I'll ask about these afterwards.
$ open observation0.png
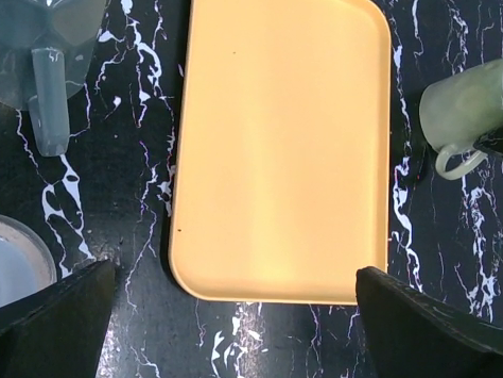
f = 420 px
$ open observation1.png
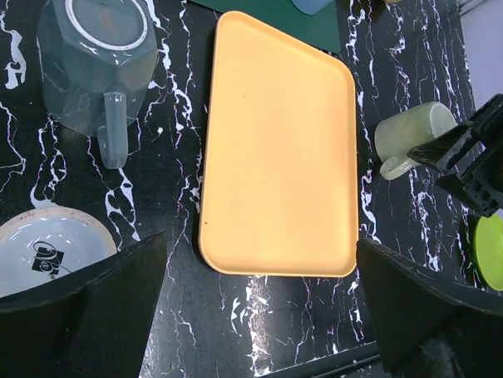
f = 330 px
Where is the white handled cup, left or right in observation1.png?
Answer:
right
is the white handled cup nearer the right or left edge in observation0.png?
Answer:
right
